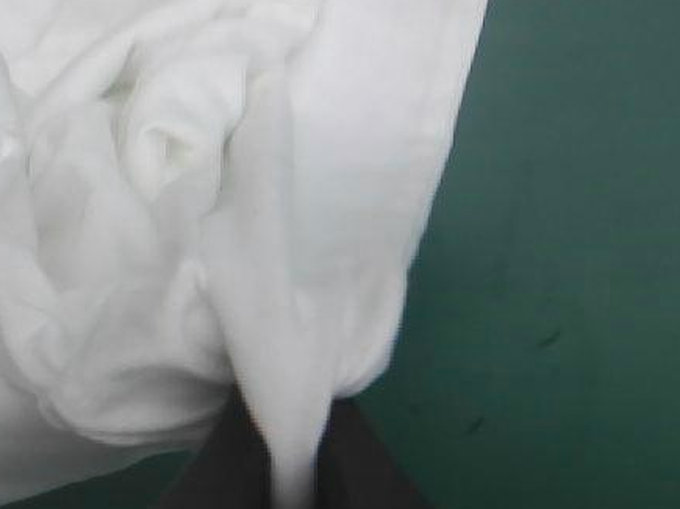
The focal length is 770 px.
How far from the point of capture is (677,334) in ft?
0.80

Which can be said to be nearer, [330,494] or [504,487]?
[330,494]

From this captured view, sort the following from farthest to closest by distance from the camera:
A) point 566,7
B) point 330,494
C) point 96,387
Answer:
point 566,7 → point 96,387 → point 330,494

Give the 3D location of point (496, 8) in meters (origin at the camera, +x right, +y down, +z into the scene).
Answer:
(0.045, -0.072, 0.228)

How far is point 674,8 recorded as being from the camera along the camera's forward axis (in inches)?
8.96

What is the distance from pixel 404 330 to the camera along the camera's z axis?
24.1cm

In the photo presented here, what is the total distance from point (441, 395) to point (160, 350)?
137 mm

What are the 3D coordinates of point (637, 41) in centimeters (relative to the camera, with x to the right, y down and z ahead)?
(8.5, -6.2, 22.9)

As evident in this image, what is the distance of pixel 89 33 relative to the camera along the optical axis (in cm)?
20.6

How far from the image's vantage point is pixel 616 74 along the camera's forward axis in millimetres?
231

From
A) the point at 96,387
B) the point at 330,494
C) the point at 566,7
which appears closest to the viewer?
the point at 330,494

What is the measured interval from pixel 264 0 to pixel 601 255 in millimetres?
124

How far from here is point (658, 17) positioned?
0.23 meters

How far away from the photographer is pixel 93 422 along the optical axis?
0.13 m

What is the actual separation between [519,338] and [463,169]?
2.15 inches

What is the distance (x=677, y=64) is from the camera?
230 millimetres

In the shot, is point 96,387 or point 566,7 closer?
point 96,387

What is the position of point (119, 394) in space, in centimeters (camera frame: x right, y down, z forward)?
(-3.7, 2.3, 12.7)

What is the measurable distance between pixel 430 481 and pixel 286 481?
0.16 m

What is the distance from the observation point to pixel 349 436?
0.10 m

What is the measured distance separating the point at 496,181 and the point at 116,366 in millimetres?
144

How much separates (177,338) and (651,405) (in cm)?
17.4

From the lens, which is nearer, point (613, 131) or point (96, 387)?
point (96, 387)
